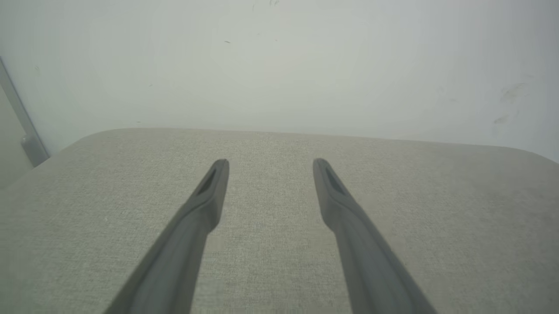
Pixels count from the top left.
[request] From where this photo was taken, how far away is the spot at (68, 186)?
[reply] 285 mm, roughly.
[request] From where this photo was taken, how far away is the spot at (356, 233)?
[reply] 67 mm, roughly.
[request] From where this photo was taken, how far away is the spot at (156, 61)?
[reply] 546 mm, roughly.
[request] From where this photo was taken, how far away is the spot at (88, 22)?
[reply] 496 mm, roughly.
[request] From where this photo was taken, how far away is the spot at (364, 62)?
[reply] 561 mm, roughly.
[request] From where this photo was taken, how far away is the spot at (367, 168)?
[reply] 356 mm, roughly.
